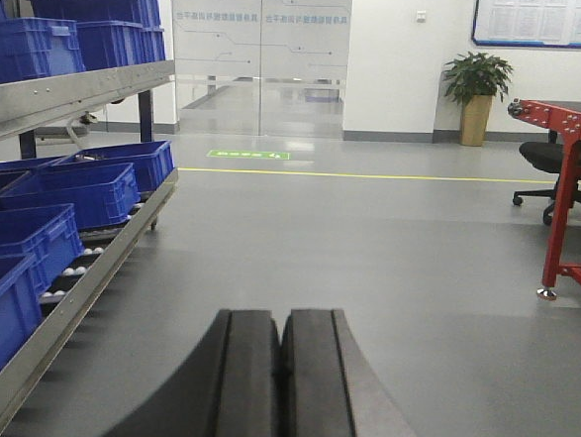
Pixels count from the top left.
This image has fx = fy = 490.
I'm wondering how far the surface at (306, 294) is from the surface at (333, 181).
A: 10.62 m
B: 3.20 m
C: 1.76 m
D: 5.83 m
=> C
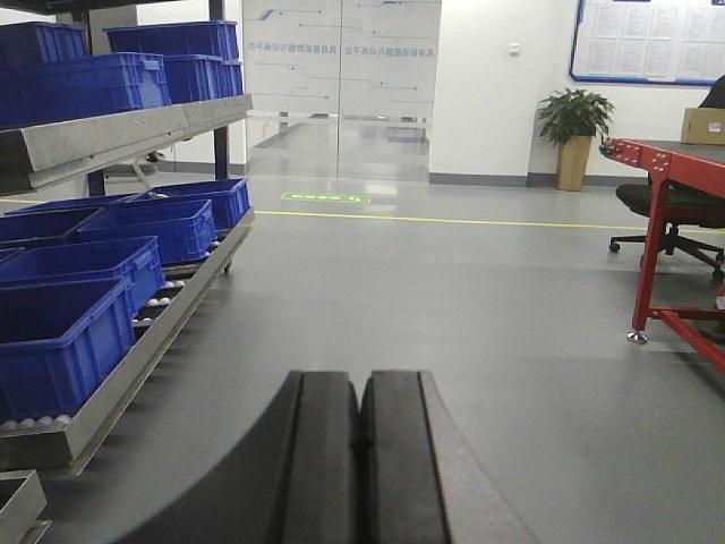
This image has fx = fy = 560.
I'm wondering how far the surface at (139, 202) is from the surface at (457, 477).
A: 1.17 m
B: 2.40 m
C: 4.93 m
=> B
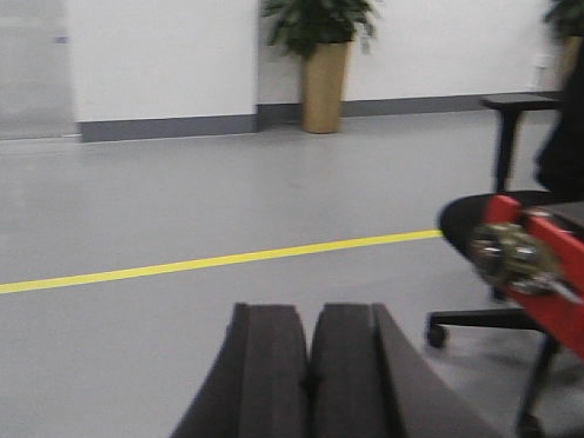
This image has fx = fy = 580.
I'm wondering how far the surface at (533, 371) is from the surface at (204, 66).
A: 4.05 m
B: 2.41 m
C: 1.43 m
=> B
